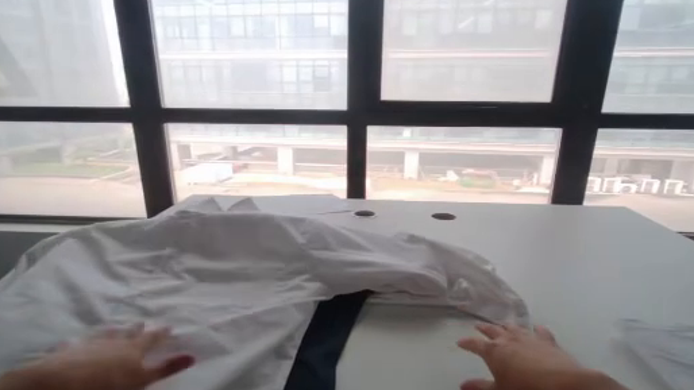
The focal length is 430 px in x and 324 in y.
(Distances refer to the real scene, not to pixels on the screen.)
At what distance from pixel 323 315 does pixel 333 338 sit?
0.161ft

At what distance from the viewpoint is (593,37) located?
1428 millimetres

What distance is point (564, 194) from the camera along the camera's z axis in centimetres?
168.6

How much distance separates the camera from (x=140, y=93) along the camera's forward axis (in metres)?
1.632

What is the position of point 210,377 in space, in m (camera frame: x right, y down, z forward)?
(-0.138, 0.244, 0.462)

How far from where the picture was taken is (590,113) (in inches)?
61.34

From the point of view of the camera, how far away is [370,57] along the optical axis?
1.426 metres

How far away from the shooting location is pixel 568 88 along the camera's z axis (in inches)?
60.03

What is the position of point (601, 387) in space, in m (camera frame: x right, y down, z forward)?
(0.189, 0.188, 0.337)

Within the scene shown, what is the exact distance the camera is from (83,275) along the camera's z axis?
62.0cm

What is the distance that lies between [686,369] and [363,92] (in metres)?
1.236

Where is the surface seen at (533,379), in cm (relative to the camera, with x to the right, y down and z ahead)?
(15.2, 19.8, 36.9)

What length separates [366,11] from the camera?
4.591ft

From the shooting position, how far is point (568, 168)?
162.0cm

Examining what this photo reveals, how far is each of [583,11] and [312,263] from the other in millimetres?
1491
